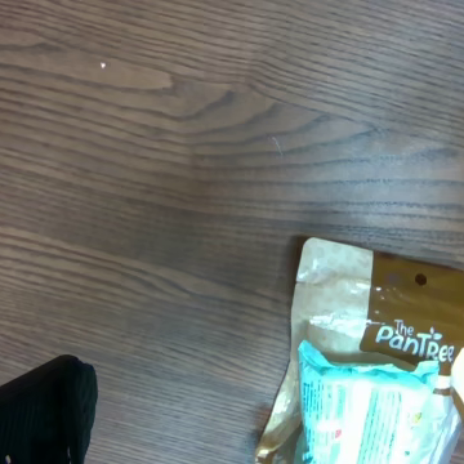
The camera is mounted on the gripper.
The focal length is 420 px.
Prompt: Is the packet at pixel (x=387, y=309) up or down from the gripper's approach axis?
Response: down

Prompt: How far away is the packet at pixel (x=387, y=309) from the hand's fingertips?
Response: 16.0 centimetres

